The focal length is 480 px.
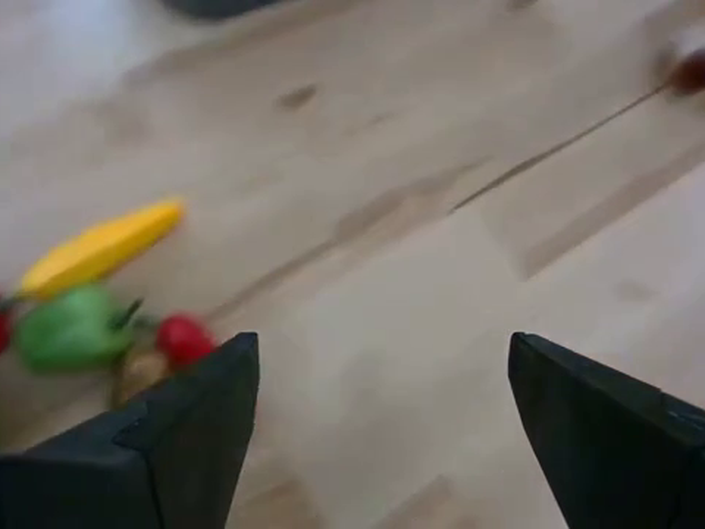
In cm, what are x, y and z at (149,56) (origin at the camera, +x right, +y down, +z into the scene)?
(-9.4, -9.6, 21.8)

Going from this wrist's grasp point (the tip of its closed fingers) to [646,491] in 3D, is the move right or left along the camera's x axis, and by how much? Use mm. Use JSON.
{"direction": "right", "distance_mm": 33}

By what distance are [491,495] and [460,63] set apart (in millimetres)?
202

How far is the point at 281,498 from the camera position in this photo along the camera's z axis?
0.568 feet

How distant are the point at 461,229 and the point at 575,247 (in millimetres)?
56

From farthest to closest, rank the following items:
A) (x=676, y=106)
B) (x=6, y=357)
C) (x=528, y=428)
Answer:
(x=676, y=106)
(x=6, y=357)
(x=528, y=428)

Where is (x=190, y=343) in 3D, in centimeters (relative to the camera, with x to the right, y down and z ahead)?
(-6.0, 2.9, 17.3)

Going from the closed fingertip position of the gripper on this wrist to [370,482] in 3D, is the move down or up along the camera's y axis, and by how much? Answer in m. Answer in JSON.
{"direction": "down", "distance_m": 0.063}

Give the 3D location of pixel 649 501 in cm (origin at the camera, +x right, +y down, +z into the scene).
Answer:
(4.1, 3.3, 6.5)

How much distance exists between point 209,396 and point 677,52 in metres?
0.298

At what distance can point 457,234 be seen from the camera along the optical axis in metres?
0.216

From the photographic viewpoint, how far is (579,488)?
0.081 metres

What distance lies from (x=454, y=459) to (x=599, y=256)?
0.385 feet

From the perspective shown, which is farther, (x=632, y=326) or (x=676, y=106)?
(x=676, y=106)

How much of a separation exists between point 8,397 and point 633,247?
10.73 inches

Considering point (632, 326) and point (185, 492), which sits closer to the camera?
point (185, 492)

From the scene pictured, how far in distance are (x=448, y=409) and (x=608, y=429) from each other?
0.407ft

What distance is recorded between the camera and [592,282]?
0.722ft

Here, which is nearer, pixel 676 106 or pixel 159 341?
pixel 159 341

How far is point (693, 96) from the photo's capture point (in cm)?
26.4

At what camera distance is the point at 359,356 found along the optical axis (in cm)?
19.3

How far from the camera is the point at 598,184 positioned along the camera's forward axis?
23.7cm

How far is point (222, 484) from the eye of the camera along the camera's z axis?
8.2cm

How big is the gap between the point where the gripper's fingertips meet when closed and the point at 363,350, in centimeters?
8.6

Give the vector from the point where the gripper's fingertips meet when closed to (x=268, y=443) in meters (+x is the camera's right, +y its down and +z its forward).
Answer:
(-0.040, 0.047, 0.068)

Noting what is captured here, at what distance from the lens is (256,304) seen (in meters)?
0.192

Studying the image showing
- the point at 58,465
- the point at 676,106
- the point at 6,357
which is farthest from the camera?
the point at 676,106
